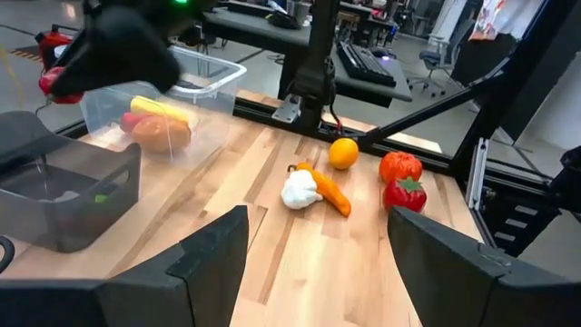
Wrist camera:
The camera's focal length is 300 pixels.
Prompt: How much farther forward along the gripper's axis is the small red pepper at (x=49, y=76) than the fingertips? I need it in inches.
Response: Roughly 6.7 inches ahead of the tips.

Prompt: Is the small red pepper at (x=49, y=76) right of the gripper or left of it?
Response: My answer: left.

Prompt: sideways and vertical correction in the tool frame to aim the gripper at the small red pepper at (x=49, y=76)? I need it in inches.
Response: Shift 8.8 inches to the left and 1.7 inches up.

